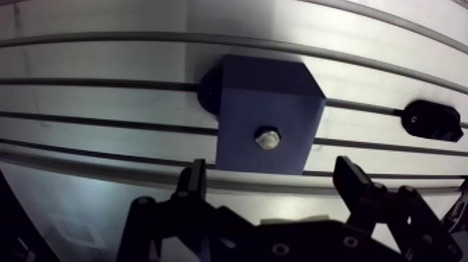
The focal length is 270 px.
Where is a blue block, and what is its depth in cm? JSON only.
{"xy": [268, 122], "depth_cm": 19.0}
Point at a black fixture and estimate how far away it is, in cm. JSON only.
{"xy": [432, 120], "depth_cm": 24.2}
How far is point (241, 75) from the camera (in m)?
0.194
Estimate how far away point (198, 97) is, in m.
0.246
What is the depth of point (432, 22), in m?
0.194
